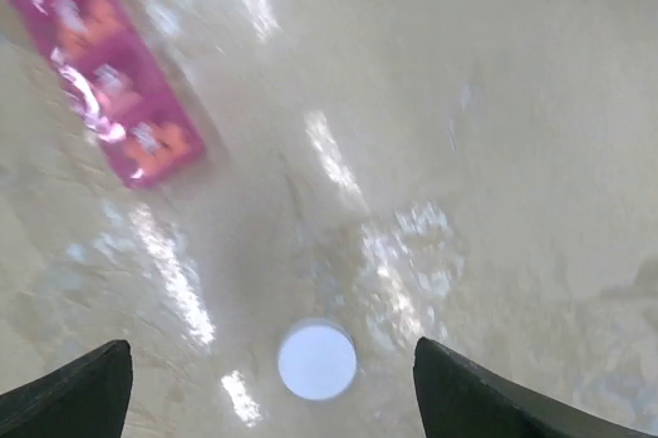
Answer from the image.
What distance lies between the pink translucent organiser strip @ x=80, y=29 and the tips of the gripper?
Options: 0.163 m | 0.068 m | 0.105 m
0.163 m
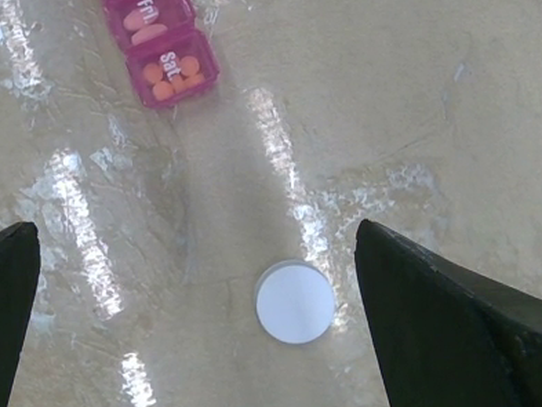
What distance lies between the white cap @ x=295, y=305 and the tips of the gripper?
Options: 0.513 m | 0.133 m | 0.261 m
0.133 m
